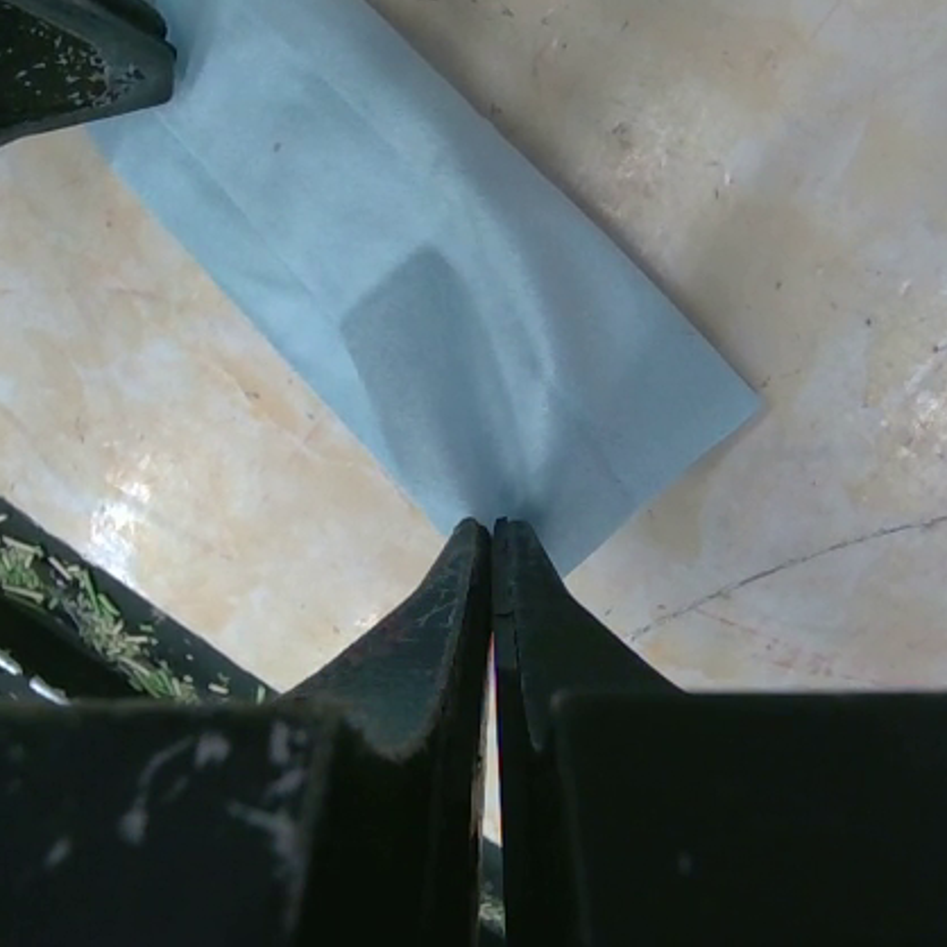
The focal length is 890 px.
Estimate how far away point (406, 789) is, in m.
0.044
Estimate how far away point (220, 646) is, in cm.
20.9
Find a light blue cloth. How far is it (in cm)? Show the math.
Location: (467, 322)
Opposite edges: (170, 30), (644, 505)
Apparent span = √((644 − 170)² + (505 − 30)²) = 671 px
Physical span ≈ 12.5 cm
Distance = focal length × physical span / apparent span = 890 × 12.5 / 671 = 16.6 cm
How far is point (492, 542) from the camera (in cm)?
13.2
